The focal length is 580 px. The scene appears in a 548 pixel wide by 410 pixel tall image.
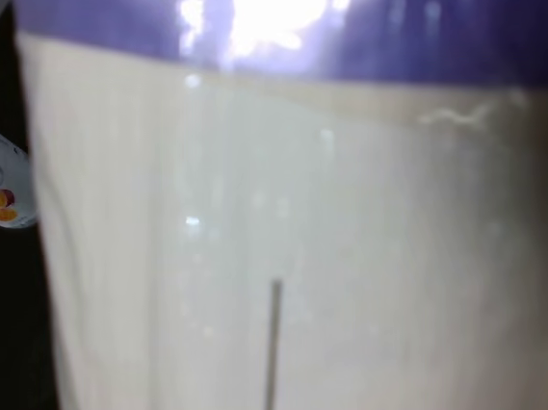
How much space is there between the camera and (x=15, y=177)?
1.110 feet

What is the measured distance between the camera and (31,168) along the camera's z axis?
34.9 cm

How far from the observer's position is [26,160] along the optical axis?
0.346 metres

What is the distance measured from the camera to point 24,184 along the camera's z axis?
1.136ft
